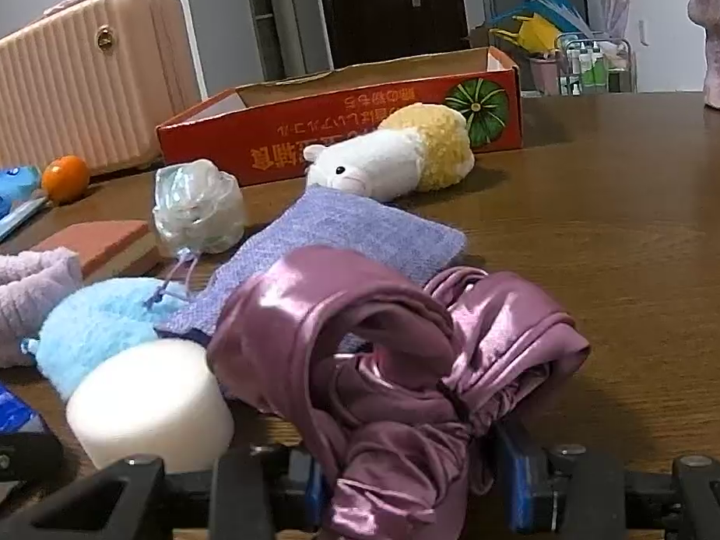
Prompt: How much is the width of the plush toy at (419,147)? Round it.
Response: 5 cm.

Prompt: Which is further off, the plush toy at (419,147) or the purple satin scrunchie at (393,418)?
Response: The plush toy.

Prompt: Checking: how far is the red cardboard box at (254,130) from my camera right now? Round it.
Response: 48 cm.

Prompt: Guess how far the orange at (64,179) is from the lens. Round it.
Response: 59 cm.

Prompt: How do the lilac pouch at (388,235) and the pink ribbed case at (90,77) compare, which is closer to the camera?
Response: The lilac pouch.

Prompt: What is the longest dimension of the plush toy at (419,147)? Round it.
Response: 12 cm.

